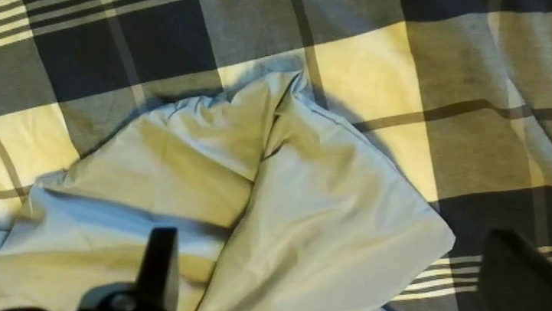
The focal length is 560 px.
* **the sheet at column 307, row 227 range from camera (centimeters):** 49.6
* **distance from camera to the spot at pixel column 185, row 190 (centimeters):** 51.8
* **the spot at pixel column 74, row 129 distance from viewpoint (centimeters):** 51.7
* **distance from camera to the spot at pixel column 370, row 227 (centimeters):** 50.1
